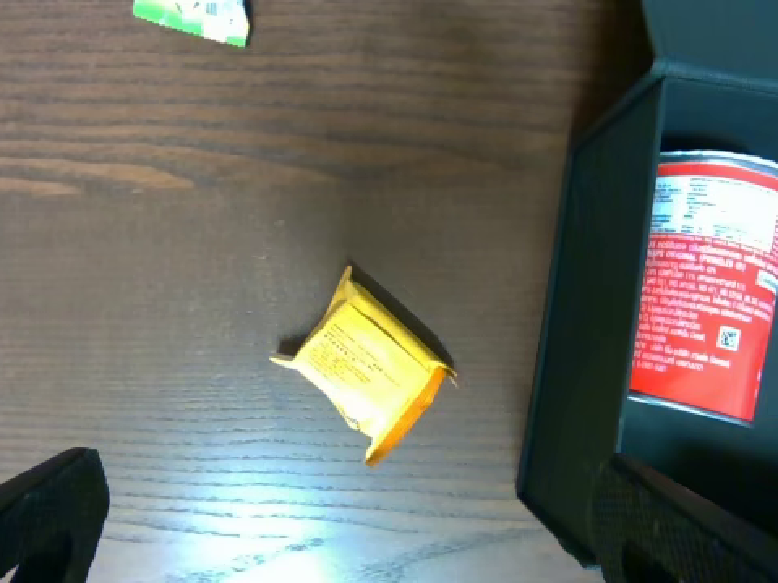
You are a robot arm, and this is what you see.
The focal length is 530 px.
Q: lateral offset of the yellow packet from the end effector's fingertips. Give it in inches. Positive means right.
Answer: +0.4
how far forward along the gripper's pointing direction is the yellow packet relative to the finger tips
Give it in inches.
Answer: 5.1
